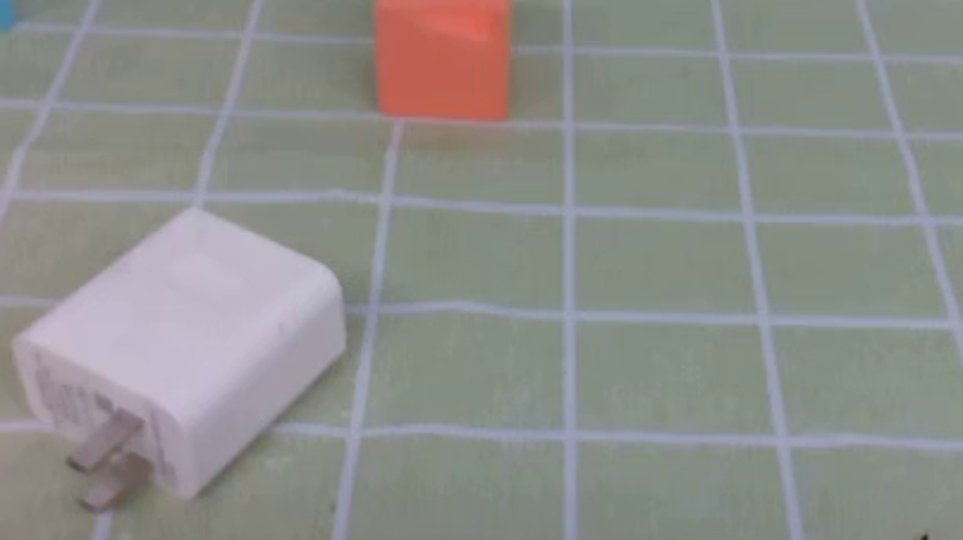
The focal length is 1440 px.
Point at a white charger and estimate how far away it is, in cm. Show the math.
Pixel: (189, 345)
Edges: (74, 440), (309, 260)
Size in pixels = √((309 − 74)² + (440 − 260)²) = 296 px
Real size ≈ 6.4 cm
Distance from the camera = focal length × real size / size in pixels = 1440 × 6.4 / 296 = 31.1 cm
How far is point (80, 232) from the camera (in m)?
0.381
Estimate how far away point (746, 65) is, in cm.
46.4
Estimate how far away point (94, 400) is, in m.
0.307
